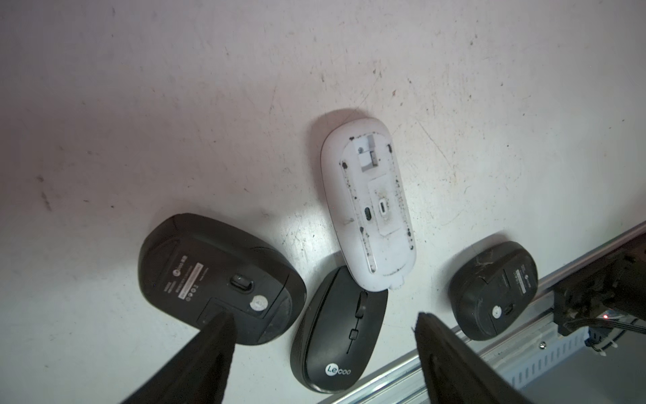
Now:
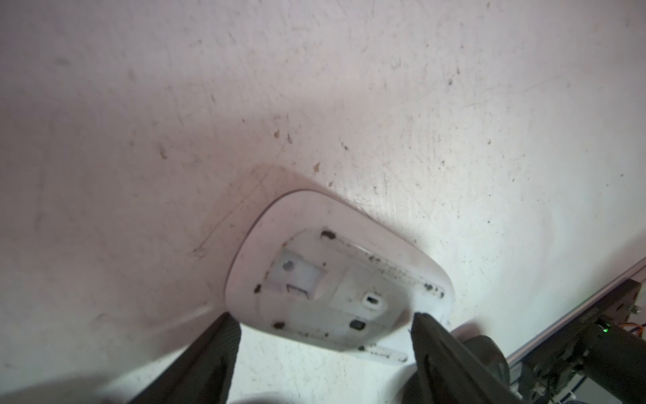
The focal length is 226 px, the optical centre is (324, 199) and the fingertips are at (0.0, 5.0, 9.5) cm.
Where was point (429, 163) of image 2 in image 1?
[461, 96]
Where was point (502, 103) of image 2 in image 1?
[509, 57]
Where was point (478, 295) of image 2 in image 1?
[506, 208]
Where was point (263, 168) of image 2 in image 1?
[366, 91]
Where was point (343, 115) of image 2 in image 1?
[409, 62]
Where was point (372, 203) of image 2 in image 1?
[426, 120]
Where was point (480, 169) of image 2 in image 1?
[497, 103]
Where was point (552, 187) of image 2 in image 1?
[557, 124]
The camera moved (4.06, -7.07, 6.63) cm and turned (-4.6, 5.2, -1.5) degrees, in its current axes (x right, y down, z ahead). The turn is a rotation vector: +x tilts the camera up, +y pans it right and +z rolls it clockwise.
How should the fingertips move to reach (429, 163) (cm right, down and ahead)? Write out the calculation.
Match in image 1: (461, 96)
Lens distortion: small, but non-square pixels can throw off triangulation
Depth by eye ≈ 11.4 cm
Right of the camera = (x − centre x) × depth / focal length = (429 − 324) × 11.4 / 226 = 5.3 cm
Down from the camera = (y − centre y) × depth / focal length = (163 − 199) × 11.4 / 226 = -1.8 cm
From the fingertips = (right, down, depth) − fingertips = (5.3, -1.8, 11.4) − (0.0, 5.0, 9.5) = (5.3, -6.8, 1.9) cm
Is that point where the fingertips would close? no
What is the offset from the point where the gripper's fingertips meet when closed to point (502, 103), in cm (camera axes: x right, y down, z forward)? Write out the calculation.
Match in image 1: (509, 57)
Lens distortion: small, but non-square pixels can throw off triangulation
Depth by eye ≈ 12.1 cm
Right of the camera ≈ 9.6 cm
Down from the camera ≈ -4.8 cm
From the fingertips = (right, down, depth) − fingertips = (9.6, -4.8, 12.1) − (0.0, 5.0, 9.5) = (9.6, -9.8, 2.6) cm
Is that point where the fingertips would close? no
